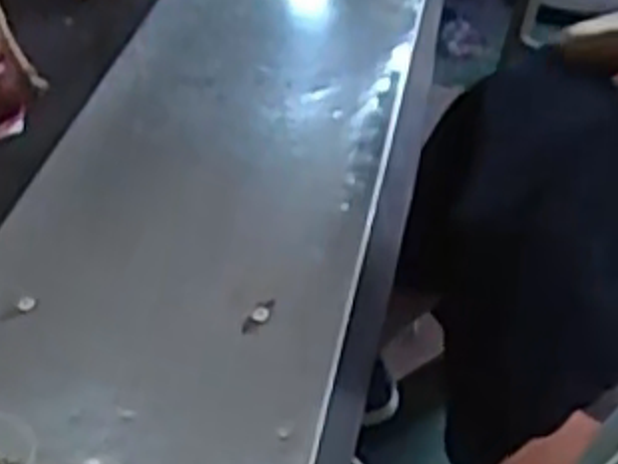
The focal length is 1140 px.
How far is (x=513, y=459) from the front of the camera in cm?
110.1

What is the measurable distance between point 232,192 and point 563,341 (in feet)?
1.344

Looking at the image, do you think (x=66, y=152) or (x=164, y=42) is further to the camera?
(x=164, y=42)

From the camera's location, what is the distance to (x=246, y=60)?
891mm

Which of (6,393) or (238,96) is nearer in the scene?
(6,393)

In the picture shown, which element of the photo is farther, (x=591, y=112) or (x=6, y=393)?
(x=591, y=112)

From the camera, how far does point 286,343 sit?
0.604m

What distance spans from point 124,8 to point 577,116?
0.453 metres

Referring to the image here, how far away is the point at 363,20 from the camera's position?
1003mm

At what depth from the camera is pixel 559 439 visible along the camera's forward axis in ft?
3.592

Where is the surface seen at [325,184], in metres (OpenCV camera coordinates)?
(0.011, -0.031, 0.743)

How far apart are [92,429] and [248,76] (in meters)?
0.383

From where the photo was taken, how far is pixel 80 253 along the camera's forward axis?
66.8cm

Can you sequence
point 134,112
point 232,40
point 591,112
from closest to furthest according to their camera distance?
1. point 134,112
2. point 232,40
3. point 591,112

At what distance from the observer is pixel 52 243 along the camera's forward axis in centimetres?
67.3

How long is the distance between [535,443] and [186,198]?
20.35 inches

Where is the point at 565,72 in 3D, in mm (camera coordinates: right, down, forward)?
(250, -156, 1106)

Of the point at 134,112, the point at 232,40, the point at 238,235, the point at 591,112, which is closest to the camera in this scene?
the point at 238,235

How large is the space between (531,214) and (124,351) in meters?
0.476

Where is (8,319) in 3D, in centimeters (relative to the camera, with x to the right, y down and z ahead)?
(-16.6, 4.8, 63.5)

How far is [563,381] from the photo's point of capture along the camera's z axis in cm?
104.0

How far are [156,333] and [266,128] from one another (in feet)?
0.782

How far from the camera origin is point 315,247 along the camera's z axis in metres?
0.683
